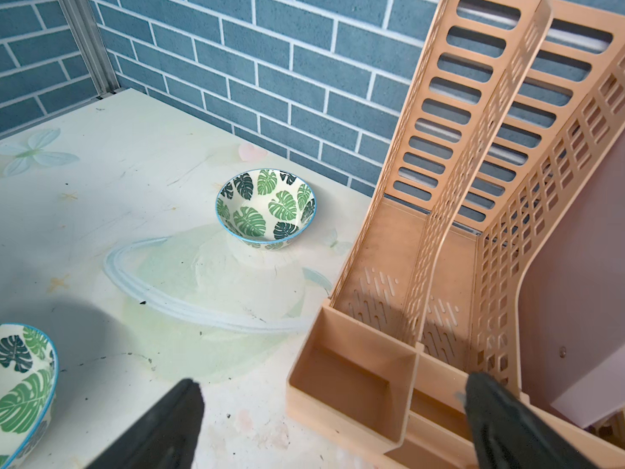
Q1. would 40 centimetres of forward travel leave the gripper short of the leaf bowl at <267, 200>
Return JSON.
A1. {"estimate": false}

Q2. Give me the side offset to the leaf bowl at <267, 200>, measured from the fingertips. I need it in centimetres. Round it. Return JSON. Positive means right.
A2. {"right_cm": -9}

